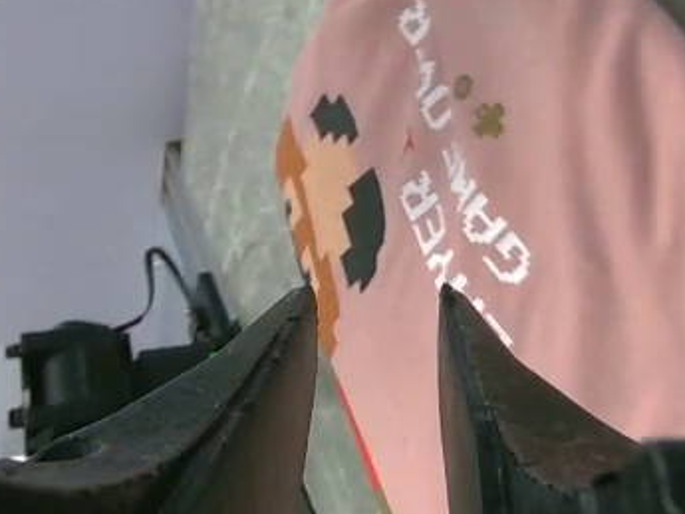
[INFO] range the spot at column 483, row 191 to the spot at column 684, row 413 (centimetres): 8
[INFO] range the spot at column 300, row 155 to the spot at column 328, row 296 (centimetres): 6
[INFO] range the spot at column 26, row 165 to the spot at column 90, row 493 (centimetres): 78
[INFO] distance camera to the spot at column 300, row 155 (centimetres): 31
